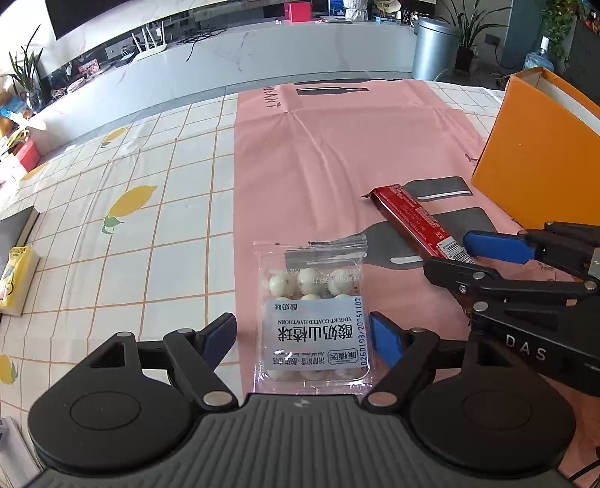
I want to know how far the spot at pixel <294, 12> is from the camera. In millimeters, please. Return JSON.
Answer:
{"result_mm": 1126}
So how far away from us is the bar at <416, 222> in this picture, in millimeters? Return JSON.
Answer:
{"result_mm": 181}
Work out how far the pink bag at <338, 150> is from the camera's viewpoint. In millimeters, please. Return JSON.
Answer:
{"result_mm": 253}
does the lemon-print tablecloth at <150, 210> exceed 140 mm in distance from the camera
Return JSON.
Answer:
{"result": true}
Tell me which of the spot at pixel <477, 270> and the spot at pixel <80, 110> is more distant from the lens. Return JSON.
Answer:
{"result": "spot at pixel <80, 110>"}
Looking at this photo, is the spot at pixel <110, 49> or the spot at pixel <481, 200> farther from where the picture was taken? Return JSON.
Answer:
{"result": "spot at pixel <110, 49>"}
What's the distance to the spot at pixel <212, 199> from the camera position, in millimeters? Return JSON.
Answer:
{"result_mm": 226}
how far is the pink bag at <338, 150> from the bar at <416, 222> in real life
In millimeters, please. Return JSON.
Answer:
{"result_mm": 113}
